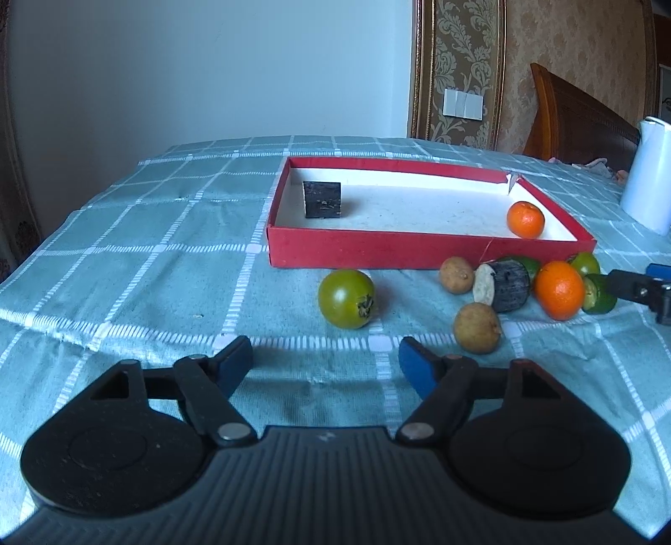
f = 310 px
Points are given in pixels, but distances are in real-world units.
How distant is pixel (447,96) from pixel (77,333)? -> 40.9 inches
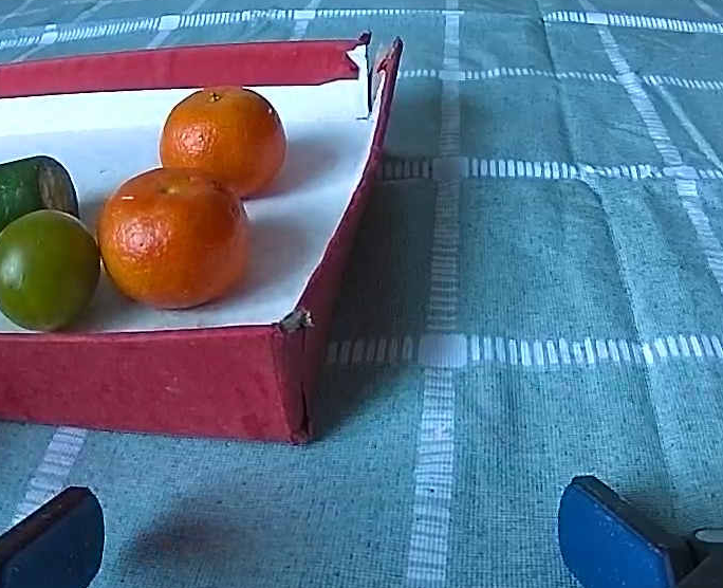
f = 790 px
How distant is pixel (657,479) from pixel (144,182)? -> 6.3 inches
